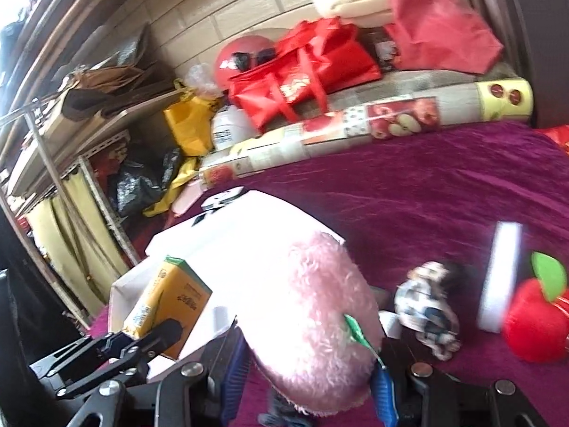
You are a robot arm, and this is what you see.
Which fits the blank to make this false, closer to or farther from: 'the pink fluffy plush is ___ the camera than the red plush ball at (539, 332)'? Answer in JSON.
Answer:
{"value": "farther from"}
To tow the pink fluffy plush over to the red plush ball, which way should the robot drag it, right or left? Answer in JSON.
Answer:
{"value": "right"}
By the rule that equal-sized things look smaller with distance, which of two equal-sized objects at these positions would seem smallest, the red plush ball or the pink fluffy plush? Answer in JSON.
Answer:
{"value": "the red plush ball"}
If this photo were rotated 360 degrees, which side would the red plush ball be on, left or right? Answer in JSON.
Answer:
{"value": "right"}
